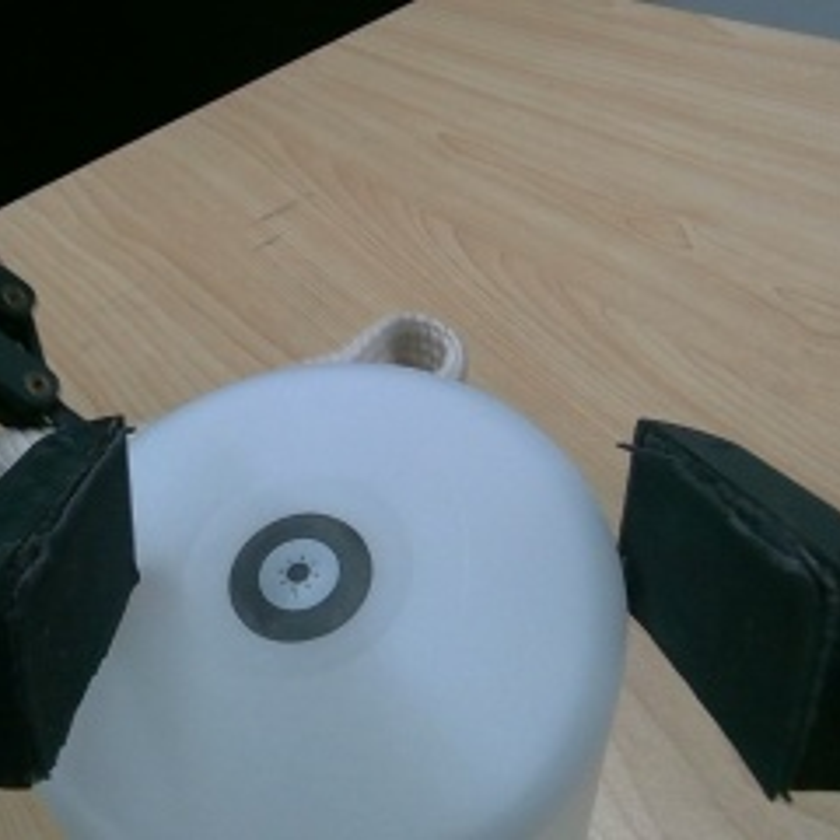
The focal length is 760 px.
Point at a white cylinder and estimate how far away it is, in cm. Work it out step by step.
Pixel: (355, 687)
Edges: (131, 601), (621, 601)
Apparent span = 621 - 131 = 490 px
Physical span ≈ 5.4 cm
Depth = focal length · physical span / apparent span = 760 · 5.4 / 490 = 8.4 cm
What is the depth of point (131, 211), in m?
0.421
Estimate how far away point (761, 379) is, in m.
0.256
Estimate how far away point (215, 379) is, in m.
0.312
